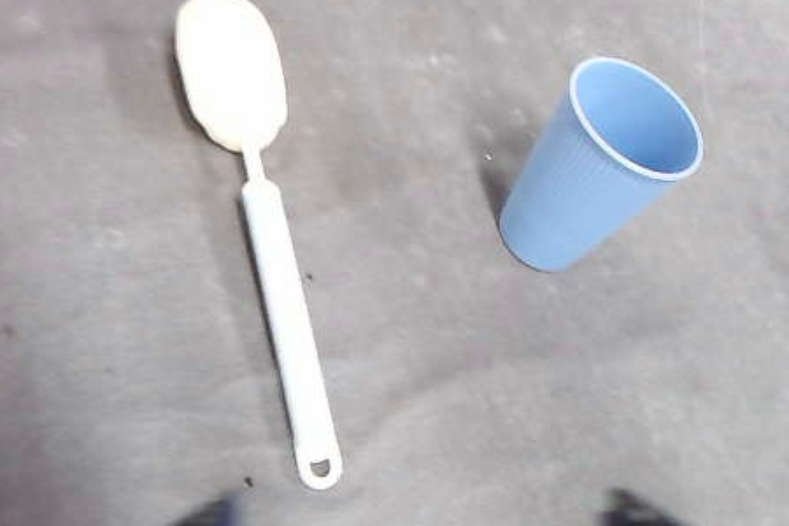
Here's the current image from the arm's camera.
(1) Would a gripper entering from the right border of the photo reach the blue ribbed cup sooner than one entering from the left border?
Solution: Yes.
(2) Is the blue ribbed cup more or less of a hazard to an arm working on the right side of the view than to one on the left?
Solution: More.
